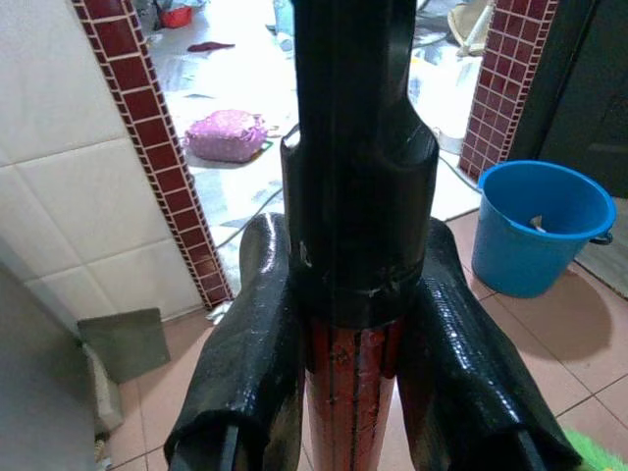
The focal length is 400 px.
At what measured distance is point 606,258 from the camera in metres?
1.044

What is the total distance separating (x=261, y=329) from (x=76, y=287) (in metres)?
0.941

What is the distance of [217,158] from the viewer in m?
1.452

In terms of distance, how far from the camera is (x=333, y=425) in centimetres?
9.4

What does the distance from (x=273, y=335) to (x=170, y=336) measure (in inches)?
39.67

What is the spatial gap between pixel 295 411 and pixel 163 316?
3.341ft

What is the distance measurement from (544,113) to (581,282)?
0.464 m

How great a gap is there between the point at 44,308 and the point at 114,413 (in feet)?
0.841

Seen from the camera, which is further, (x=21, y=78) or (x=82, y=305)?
(x=82, y=305)

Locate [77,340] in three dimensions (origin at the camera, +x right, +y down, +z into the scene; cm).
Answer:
(-51.5, 23.3, 86.3)

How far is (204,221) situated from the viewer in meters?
0.857

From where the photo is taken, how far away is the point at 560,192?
97.1 cm

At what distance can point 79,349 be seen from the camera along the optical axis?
2.802 ft

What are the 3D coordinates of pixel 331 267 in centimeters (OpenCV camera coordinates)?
(0.2, 0.5, 6.1)

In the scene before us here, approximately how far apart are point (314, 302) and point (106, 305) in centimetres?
98.0

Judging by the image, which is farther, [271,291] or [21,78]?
[21,78]

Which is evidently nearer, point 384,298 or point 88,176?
point 384,298

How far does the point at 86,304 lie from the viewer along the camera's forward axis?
89.0cm

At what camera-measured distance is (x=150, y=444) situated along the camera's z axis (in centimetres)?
81.3

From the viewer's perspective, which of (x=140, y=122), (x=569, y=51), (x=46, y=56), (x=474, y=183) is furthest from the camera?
(x=474, y=183)

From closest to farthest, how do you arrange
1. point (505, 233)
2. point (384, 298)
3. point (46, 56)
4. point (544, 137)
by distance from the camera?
point (384, 298)
point (46, 56)
point (505, 233)
point (544, 137)

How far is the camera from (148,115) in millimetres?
667

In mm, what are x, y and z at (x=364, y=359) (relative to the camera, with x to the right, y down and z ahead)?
(9, 23, 74)
